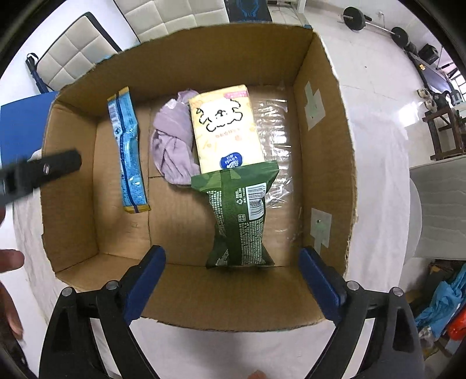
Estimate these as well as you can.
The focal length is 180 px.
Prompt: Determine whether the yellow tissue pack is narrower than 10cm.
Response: Yes

